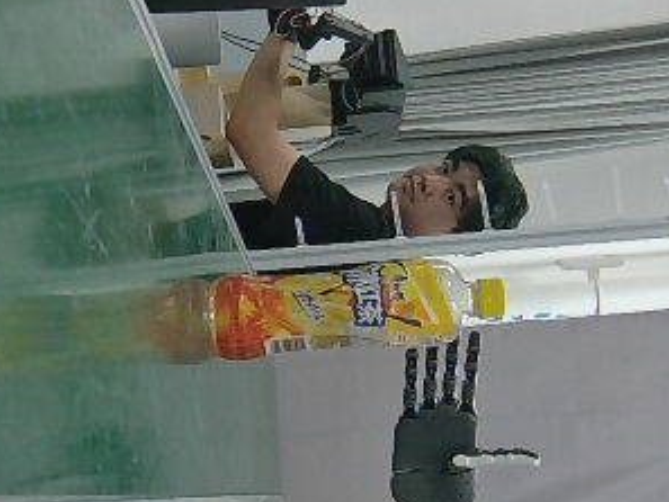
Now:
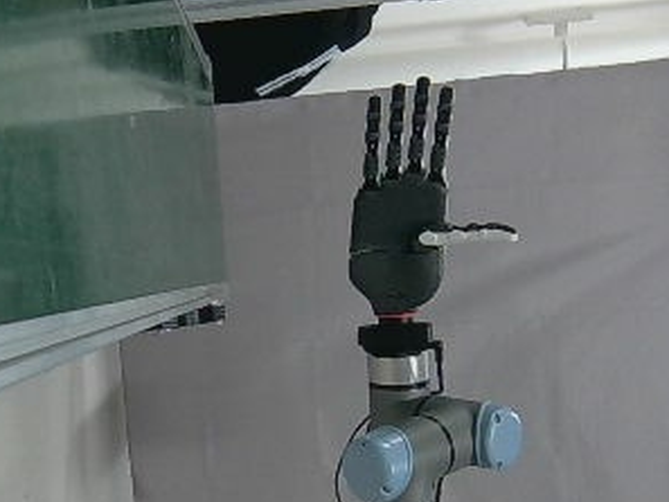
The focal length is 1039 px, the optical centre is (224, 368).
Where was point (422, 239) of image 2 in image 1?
[455, 461]
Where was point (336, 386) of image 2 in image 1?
out of view
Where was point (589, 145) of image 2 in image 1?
[608, 382]
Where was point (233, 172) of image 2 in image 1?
[288, 399]
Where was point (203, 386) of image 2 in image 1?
out of view
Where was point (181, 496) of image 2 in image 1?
out of view
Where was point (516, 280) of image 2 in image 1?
out of view
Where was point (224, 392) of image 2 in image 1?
out of view
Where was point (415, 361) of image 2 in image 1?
out of view
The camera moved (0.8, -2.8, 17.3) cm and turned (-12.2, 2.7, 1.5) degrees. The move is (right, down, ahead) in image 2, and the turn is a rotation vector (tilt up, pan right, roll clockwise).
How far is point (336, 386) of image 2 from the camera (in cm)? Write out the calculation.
Same point in image 1: out of view, so can't triangulate
Estimated depth ≈ 163.8 cm
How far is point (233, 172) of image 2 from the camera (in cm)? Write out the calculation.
Same point in image 1: (288, 399)
Lens distortion: small
Corrected for the turn = (288, 399) rotated by (12.2, -2.7, -1.5) degrees = (237, 175)
Shift in x = 237 - 233 = 4 px, too small to triangulate
Estimated depth ≈ 161.0 cm
